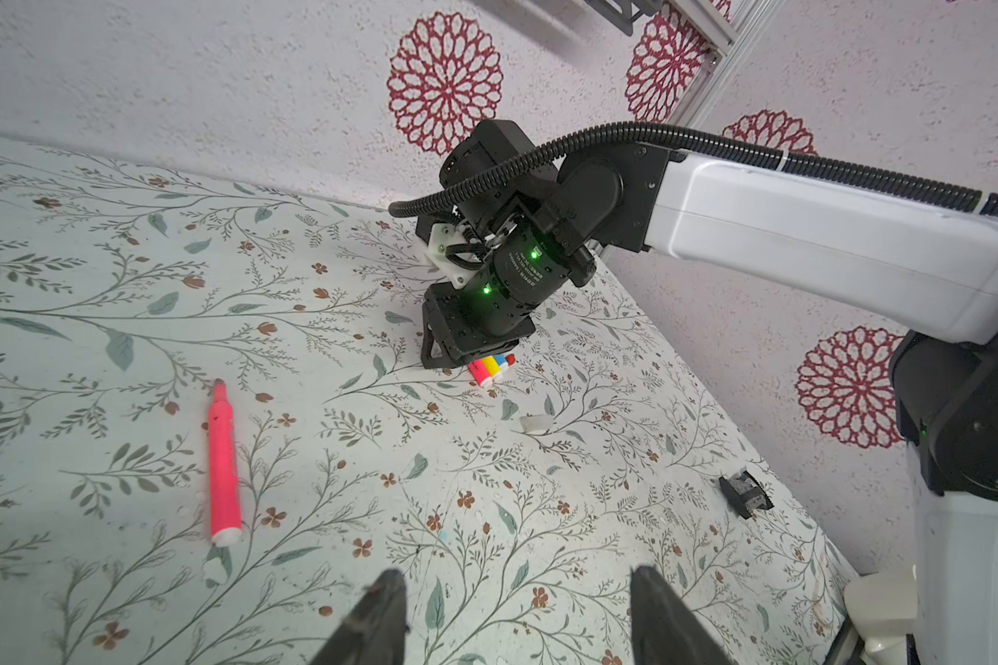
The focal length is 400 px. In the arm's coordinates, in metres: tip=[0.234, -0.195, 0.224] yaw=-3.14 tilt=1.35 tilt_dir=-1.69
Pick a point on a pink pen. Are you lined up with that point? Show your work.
Pink pen: at (221, 415)
Where the gripper would land if lowered straight down: below the picture
Error right in the picture ≈ -0.131 m
Error up in the picture ≈ 0.159 m
Picture right, in the arm's axes = (cos(yaw), sin(yaw)) = (cos(-3.14), sin(-3.14)) = (-1.000, -0.002)
Picture up, in the arm's axes = (-sin(yaw), cos(yaw)) = (0.002, -1.000)
Move = error right · picture right + error up · picture up = -0.131 · (-1.000, -0.002) + 0.159 · (0.002, -1.000) = (0.131, -0.159) m
Target = tip + move = (0.234, -0.195) + (0.131, -0.159) = (0.365, -0.354) m
Length of the move = √(0.131² + (-0.159)²) = 0.206 m
Lined up (within 0.02 m)? 0.206 ≥ 0.02, so no
